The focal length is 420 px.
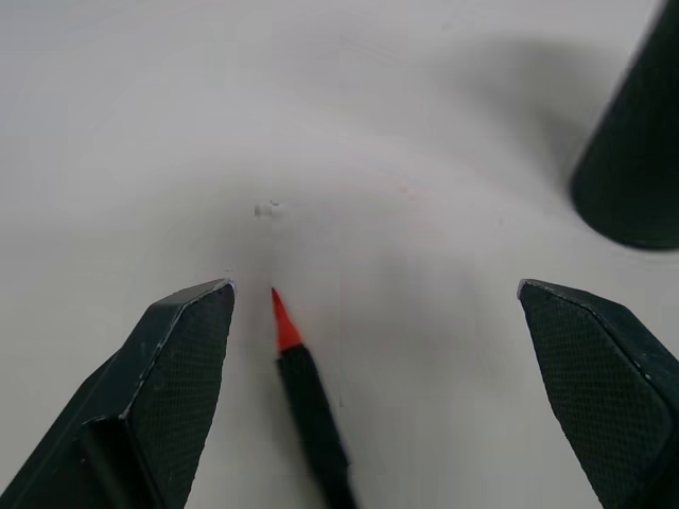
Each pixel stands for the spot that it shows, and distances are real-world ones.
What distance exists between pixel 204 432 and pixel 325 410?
6.9 cm

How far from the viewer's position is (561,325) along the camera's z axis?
3.36 inches

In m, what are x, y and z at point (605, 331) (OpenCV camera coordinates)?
(0.045, 0.013, 0.071)

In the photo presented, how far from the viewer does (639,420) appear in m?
0.062

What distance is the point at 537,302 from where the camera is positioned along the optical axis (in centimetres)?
9.6

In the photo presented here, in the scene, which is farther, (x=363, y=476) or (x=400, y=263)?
(x=400, y=263)

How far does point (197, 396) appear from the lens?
7.6 cm

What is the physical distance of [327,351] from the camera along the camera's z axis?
6.05 inches

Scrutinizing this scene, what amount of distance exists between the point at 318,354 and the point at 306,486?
0.142 feet

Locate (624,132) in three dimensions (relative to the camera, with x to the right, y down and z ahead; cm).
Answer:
(11.3, -4.9, 16.5)

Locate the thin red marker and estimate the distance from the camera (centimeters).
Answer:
(302, 392), 14.5 centimeters

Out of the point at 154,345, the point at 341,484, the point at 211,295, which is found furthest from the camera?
the point at 341,484

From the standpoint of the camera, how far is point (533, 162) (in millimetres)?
205

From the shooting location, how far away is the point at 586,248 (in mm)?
179

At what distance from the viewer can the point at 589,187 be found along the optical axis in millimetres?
188

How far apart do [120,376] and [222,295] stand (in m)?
0.035

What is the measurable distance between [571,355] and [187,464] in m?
0.074

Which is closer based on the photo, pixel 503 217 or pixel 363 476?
pixel 363 476
